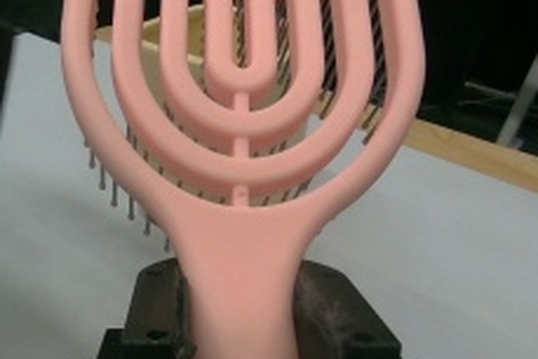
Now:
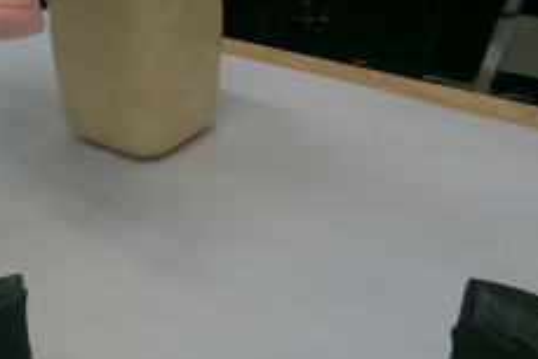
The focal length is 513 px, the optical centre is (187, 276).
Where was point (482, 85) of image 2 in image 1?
[525, 99]
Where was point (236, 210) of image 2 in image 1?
hidden
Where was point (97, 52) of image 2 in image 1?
hidden
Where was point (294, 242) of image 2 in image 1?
out of view
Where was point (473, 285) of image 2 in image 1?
on the gripper
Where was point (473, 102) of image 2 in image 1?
out of view
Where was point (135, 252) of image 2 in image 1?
out of view
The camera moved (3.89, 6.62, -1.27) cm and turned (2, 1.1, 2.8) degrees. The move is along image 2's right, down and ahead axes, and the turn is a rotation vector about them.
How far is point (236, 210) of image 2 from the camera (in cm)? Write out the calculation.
Same point in image 1: hidden, so can't triangulate
Estimated depth ~ 27.8 cm
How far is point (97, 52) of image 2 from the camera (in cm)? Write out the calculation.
Same point in image 1: hidden, so can't triangulate
Estimated depth ~ 27.8 cm
